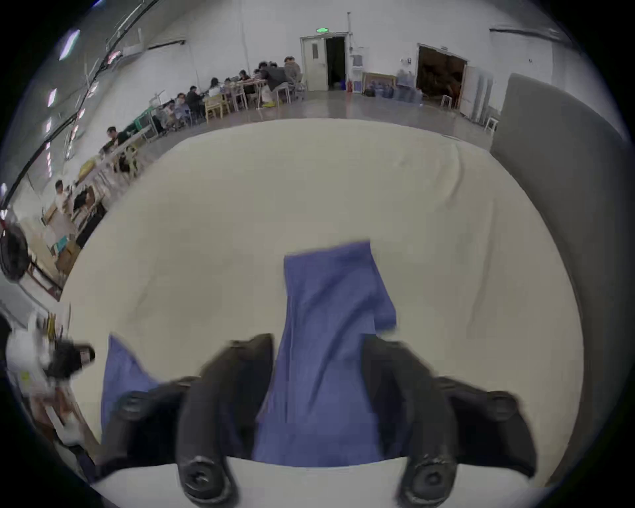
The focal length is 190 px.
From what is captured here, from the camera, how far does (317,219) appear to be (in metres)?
0.348

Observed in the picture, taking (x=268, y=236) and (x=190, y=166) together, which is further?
(x=190, y=166)

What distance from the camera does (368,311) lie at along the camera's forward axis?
240mm

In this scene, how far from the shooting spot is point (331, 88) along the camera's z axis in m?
4.721

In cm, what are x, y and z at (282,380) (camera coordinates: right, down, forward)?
(-4.2, 15.3, 19.3)

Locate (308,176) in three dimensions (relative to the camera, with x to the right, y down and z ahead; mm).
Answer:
(-21, -192, 442)

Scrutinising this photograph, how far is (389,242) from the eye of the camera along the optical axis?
30.5cm

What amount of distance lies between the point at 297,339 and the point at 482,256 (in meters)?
0.360

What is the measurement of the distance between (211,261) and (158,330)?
0.165 metres

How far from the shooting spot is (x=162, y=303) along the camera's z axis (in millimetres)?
264

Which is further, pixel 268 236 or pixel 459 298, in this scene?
pixel 268 236

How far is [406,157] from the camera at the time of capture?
48.8 cm

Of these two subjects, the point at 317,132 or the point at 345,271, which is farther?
the point at 317,132

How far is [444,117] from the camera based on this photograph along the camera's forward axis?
3.064 m

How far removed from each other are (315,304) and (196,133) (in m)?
4.853

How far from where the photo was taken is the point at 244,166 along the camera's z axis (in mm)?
517

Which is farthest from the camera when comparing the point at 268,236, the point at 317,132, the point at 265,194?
the point at 317,132

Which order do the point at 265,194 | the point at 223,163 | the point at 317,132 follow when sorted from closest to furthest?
the point at 265,194 → the point at 223,163 → the point at 317,132

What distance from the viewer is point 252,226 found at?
0.353 meters

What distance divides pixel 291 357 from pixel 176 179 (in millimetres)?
746

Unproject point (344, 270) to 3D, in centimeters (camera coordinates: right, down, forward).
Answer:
(4.1, 2.5, 27.6)

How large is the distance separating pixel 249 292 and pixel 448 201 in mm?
460

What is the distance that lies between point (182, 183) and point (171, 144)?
466.3 centimetres
